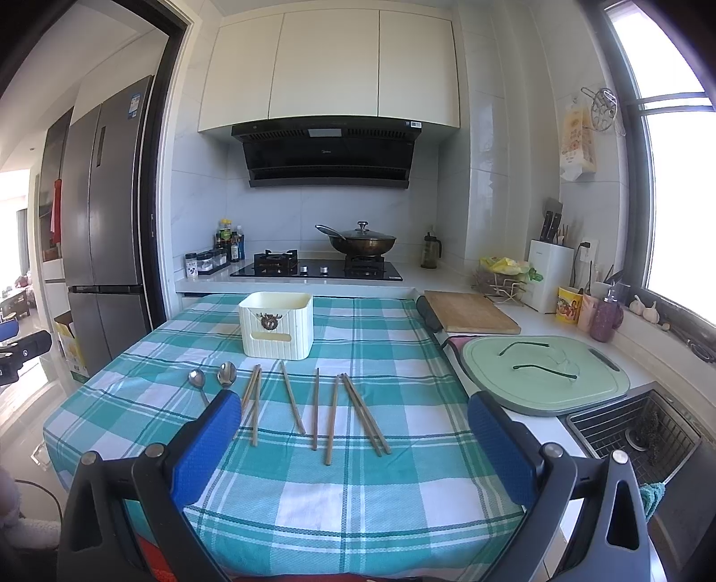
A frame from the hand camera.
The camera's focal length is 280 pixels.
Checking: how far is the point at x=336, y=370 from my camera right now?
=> 58.7 cm
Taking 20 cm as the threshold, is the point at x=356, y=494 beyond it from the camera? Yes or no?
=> yes
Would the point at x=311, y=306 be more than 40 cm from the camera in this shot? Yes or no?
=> yes
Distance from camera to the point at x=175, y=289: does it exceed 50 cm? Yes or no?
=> yes
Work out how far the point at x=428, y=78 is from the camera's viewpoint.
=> 91.0 cm
